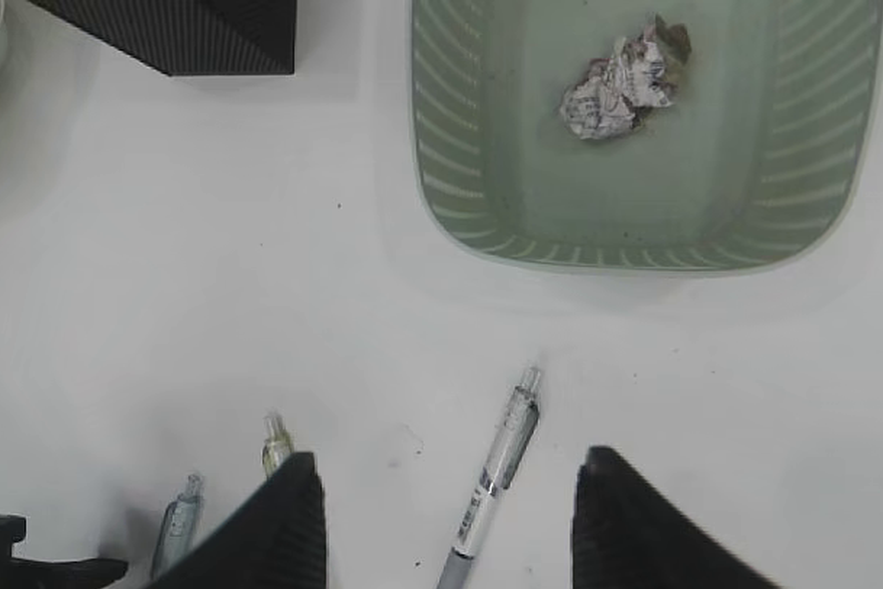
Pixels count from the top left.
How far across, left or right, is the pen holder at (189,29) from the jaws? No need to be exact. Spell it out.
Ten centimetres left
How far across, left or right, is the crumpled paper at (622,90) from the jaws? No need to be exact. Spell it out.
Eight centimetres right
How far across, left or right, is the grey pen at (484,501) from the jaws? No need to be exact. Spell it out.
Two centimetres right
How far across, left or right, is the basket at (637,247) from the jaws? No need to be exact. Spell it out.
Nine centimetres right
